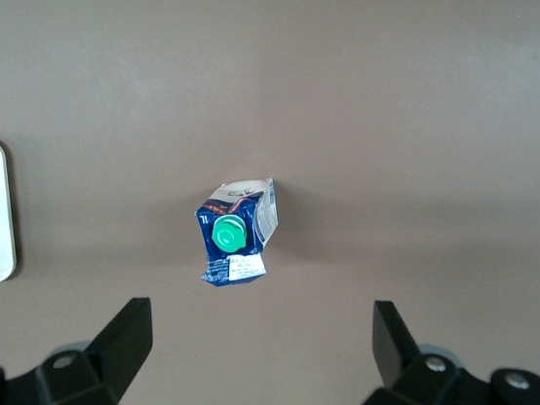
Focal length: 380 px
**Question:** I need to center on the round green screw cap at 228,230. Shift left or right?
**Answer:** Left

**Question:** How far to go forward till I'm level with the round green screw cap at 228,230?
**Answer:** ~20.1cm

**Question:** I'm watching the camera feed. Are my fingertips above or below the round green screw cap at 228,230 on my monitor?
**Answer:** Below

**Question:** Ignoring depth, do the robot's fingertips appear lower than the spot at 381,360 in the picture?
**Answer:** No

